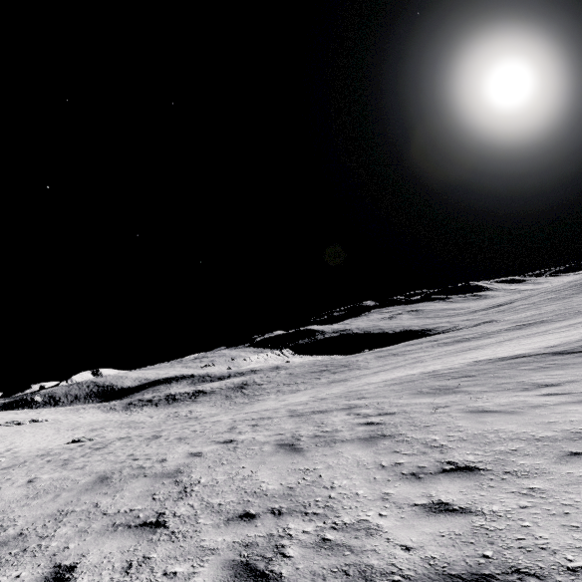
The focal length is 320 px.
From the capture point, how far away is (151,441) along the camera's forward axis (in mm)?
11196

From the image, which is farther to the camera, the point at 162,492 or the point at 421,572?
the point at 162,492

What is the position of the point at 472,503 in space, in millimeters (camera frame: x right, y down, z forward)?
(1841, 2175, 3166)

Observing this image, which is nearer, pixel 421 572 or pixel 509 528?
pixel 421 572

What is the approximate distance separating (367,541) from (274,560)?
2.87 ft

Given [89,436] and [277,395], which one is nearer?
[89,436]

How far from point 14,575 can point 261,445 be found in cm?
437

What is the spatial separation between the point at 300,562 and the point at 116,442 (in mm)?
13608

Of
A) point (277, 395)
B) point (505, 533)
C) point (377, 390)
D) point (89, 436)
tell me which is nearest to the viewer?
point (505, 533)

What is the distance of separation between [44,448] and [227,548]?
28.0 metres

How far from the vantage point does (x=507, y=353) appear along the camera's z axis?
55.7ft

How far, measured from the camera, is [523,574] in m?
2.07

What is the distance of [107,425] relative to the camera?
38.9m

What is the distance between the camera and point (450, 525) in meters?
2.84

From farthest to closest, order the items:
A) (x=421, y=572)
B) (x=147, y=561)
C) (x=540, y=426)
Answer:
(x=540, y=426), (x=147, y=561), (x=421, y=572)

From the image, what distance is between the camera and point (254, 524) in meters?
3.66

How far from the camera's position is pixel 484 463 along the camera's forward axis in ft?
13.4

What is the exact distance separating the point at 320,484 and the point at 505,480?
2.28 m

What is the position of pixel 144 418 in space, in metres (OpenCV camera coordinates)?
(-20.72, 18.20, 44.08)

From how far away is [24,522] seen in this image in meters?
5.05

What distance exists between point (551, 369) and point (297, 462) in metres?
9.42

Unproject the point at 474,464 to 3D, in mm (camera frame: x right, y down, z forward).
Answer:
(2402, 2301, 4106)

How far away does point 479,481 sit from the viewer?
144 inches
